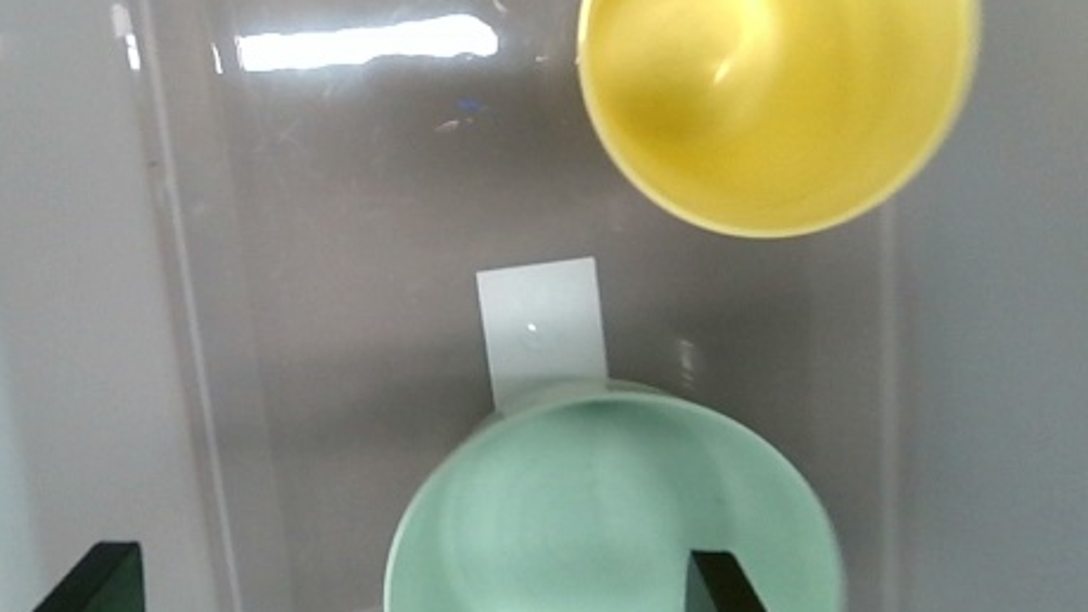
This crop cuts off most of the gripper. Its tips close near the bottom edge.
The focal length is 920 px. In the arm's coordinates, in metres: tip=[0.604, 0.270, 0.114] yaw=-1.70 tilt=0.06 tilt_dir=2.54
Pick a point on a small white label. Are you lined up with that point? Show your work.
Small white label: pixel (541, 309)
Spot straight below the gripper: (453, 404)
Error right in the picture ≈ 0.027 m
Error up in the picture ≈ 0.030 m
Picture right, in the arm's axes = (cos(yaw), sin(yaw)) = (cos(-1.70), sin(-1.70)) = (-0.129, -0.992)
Picture up, in the arm's axes = (-sin(yaw), cos(yaw)) = (0.992, -0.129)
Move = error right × picture right + error up × picture up = 0.027 × (-0.129, -0.992) + 0.030 × (0.992, -0.129) = (0.026, -0.031) m
New position = tip + move = (0.604, 0.270) + (0.026, -0.031) = (0.630, 0.239) m
Length of the move = √(0.026² + (-0.031)²) = 0.040 m
Lined up (within 0.02 m)? 0.040 ≥ 0.02, so no
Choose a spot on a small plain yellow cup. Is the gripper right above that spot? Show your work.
Small plain yellow cup: pixel (783, 5)
Spot straight below the gripper: (453, 404)
Error right in the picture ≈ 0.091 m
Error up in the picture ≈ 0.114 m
Picture right, in the arm's axes = (cos(yaw), sin(yaw)) = (cos(-1.70), sin(-1.70)) = (-0.129, -0.992)
Picture up, in the arm's axes = (-sin(yaw), cos(yaw)) = (0.992, -0.129)
Move = error right × picture right + error up × picture up = 0.091 × (-0.129, -0.992) + 0.114 × (0.992, -0.129) = (0.101, -0.105) m
New position = tip + move = (0.604, 0.270) + (0.101, -0.105) = (0.705, 0.165) m
Length of the move = √(0.101² + (-0.105)²) = 0.146 m
Lined up (within 0.02 m)? 0.146 ≥ 0.02, so no
